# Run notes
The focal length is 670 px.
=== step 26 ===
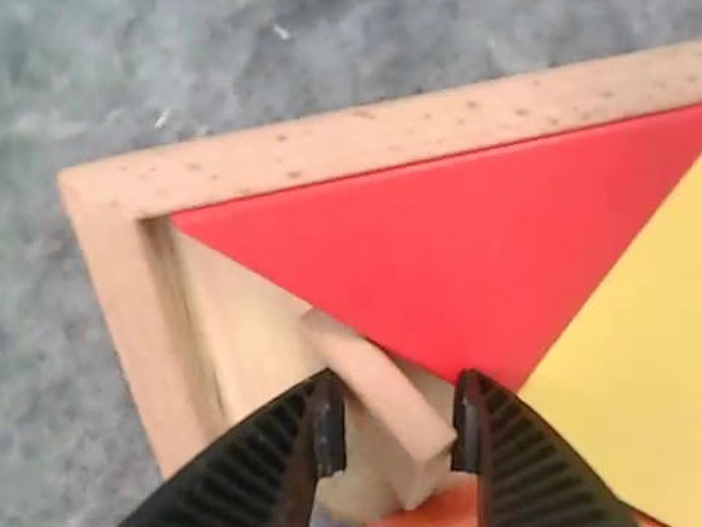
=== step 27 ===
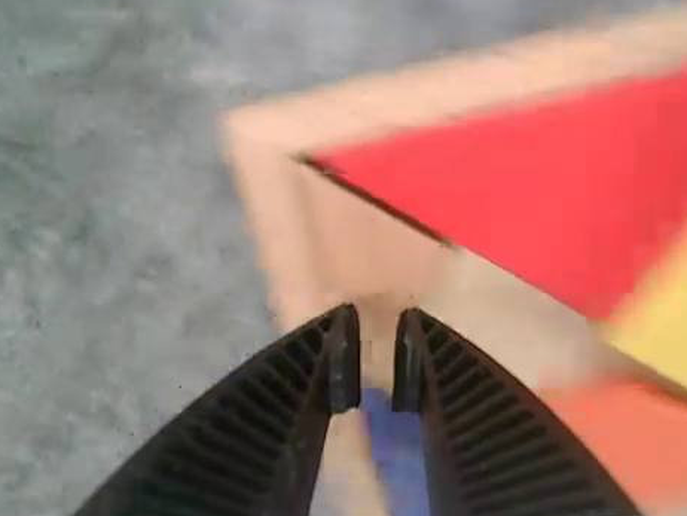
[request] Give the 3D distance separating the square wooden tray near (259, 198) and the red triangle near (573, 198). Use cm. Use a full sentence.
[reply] The direct distance between the square wooden tray near (259, 198) and the red triangle near (573, 198) works out to 6.2 cm.
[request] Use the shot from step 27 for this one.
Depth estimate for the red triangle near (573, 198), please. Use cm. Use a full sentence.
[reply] From where the picture was taken, the red triangle near (573, 198) is about 13.1 cm away.
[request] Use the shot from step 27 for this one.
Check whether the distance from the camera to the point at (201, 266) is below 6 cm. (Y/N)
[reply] N
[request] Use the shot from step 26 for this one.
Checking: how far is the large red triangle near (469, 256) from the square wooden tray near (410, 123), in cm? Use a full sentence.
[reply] The vector from the large red triangle near (469, 256) to the square wooden tray near (410, 123) has a length of 2.7 cm.
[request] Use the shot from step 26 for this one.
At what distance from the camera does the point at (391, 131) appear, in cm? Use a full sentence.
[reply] From where the picture was taken, the point at (391, 131) is about 11.4 cm away.
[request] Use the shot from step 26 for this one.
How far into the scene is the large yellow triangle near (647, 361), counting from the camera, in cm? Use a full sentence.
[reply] Relative to the camera, the large yellow triangle near (647, 361) sits at a depth of 13.3 cm.
